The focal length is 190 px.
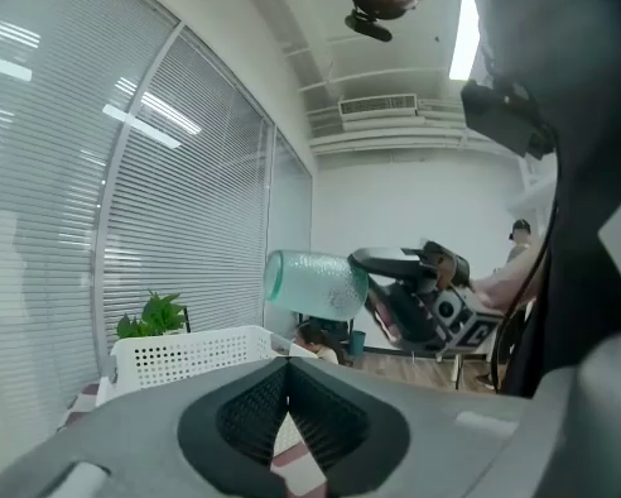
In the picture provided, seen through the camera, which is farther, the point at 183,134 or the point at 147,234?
the point at 183,134

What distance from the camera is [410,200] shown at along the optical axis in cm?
240.3

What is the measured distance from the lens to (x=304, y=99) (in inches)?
91.98

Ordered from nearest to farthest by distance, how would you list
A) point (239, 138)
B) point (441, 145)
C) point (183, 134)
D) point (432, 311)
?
point (432, 311) < point (183, 134) < point (239, 138) < point (441, 145)

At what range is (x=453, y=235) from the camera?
219.8 cm

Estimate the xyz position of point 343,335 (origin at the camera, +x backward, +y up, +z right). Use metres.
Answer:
(-2.183, -1.048, 0.423)

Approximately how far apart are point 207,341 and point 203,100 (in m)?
1.23

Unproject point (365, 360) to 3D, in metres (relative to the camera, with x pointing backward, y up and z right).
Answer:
(-2.197, -1.424, 0.735)

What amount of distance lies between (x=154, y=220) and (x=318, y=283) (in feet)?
2.65

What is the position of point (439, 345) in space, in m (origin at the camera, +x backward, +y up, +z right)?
(-0.182, -0.106, 0.150)

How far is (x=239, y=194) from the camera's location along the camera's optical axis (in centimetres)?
118.0

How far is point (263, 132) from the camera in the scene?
57.45 inches

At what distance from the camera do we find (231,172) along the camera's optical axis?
110.6 centimetres

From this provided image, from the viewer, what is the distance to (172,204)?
722mm

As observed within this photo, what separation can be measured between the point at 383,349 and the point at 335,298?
2.71 meters

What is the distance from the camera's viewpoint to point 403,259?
0.21m

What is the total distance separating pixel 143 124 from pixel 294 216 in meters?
1.57

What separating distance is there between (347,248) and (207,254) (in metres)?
1.89

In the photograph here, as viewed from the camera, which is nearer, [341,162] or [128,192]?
[128,192]

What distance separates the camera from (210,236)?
945mm

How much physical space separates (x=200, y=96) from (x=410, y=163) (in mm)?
2629

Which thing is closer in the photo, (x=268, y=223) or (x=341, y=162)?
(x=268, y=223)

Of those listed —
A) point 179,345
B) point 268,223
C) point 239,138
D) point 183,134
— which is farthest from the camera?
point 268,223
